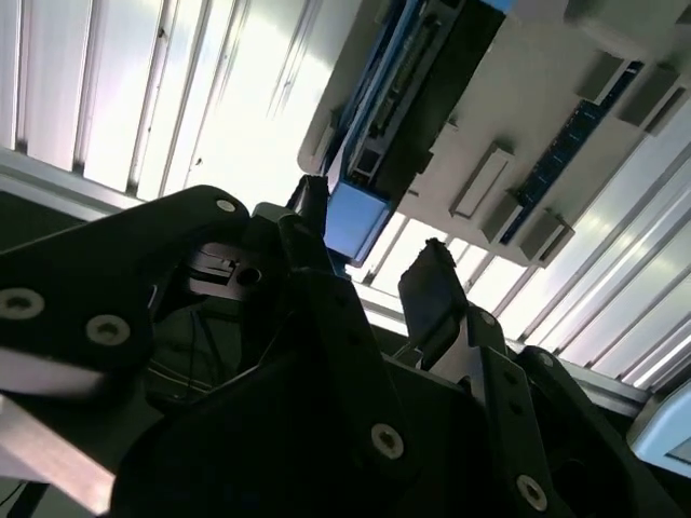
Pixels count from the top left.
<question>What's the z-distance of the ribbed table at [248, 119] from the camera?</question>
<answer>about 29.5 cm</answer>
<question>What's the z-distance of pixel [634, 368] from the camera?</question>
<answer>about 41.3 cm</answer>
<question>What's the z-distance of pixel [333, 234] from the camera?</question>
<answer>about 16.0 cm</answer>
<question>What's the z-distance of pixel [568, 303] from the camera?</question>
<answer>about 37.5 cm</answer>
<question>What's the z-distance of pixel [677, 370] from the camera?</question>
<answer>about 41.3 cm</answer>
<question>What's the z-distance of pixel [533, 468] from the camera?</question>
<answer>about 7.2 cm</answer>
